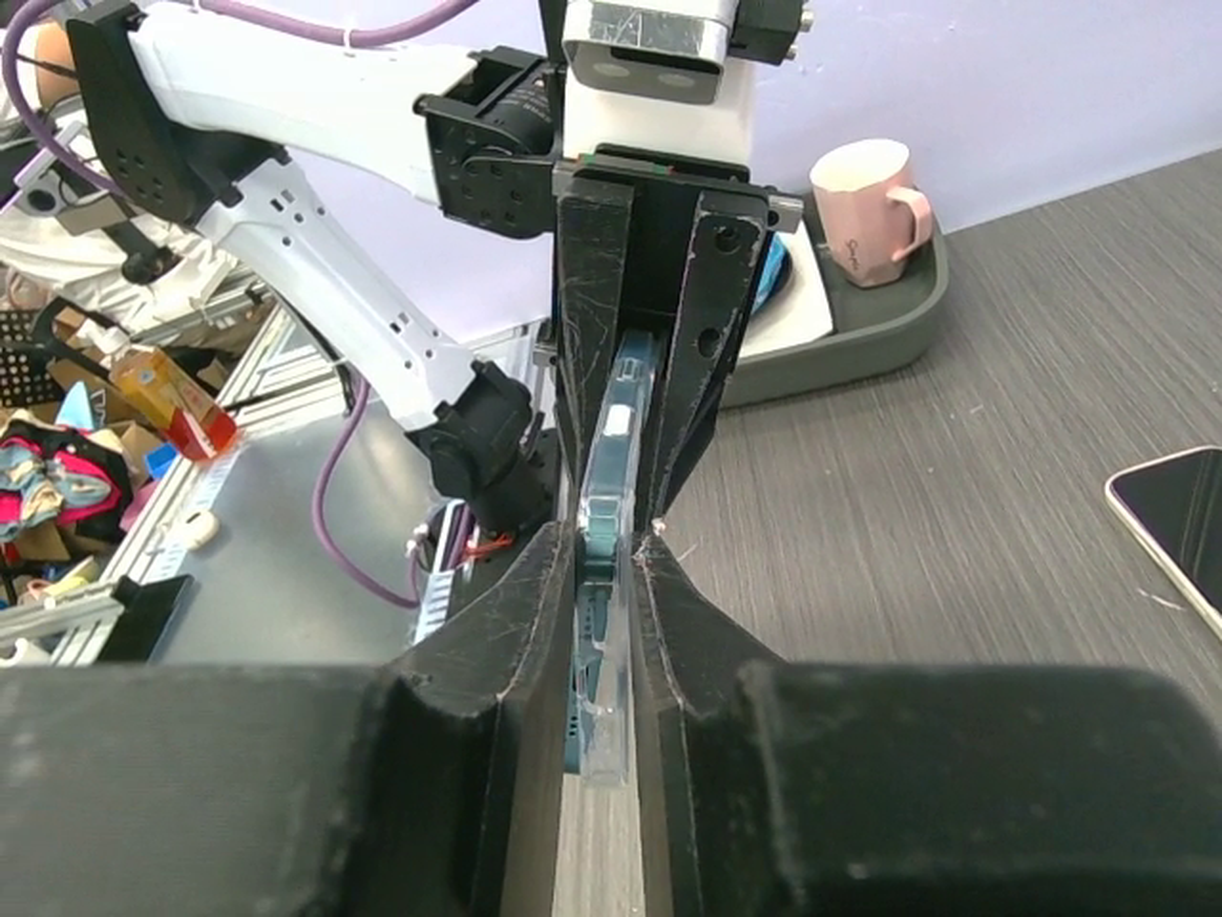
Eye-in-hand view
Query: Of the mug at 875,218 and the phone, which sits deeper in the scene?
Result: mug
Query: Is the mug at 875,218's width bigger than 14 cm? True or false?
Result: False
